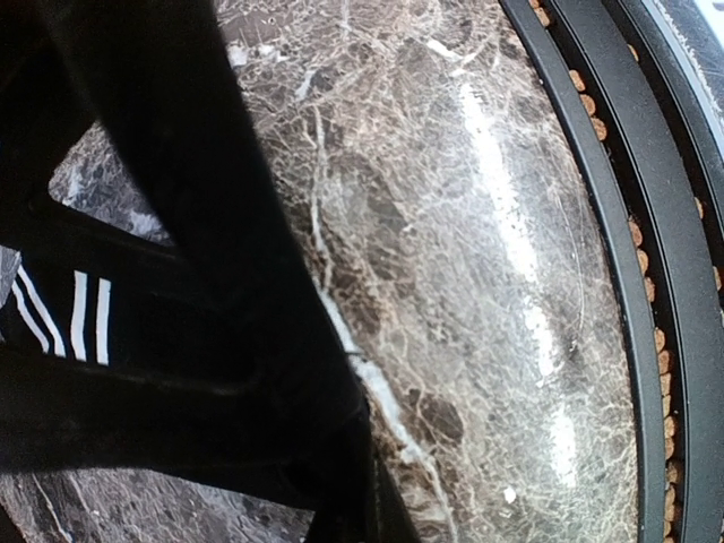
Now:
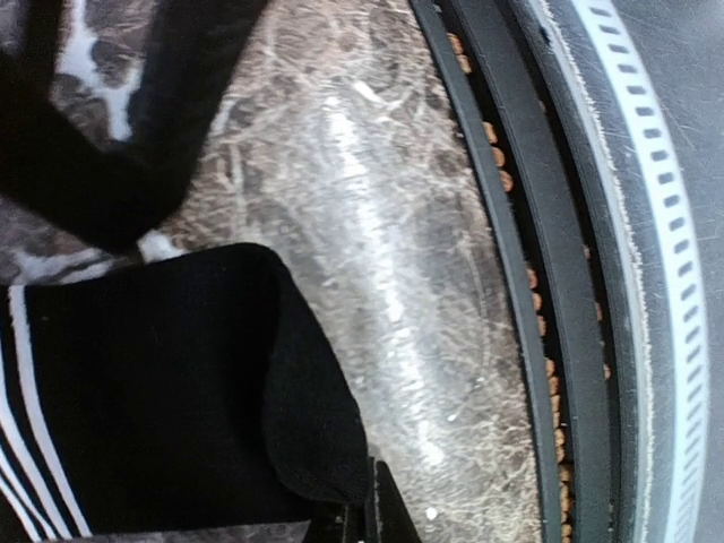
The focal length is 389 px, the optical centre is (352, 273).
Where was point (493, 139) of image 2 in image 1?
[581, 87]
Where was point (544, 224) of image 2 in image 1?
[645, 171]
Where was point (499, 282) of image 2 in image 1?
[594, 232]
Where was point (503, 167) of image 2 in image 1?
[595, 115]
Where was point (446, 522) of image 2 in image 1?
[526, 508]
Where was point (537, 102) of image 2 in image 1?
[627, 46]
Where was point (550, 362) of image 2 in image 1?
[660, 333]
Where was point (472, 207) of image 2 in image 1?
[559, 152]
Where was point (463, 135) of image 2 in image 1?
[543, 81]
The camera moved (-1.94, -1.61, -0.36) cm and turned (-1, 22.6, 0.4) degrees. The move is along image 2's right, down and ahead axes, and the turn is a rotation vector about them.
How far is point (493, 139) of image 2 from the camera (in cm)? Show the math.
Match in image 1: (581, 87)
Lens distortion: too large to triangulate
Depth by eye ≈ 12.3 cm
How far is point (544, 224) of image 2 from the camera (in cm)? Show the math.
Match in image 1: (645, 171)
Lens distortion: too large to triangulate
Depth by eye ≈ 12.0 cm
